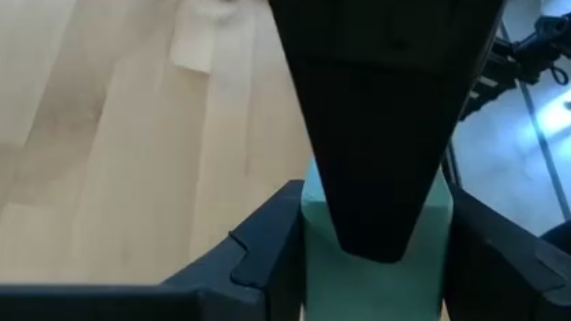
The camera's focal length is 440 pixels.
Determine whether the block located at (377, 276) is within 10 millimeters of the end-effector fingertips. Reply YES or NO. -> NO
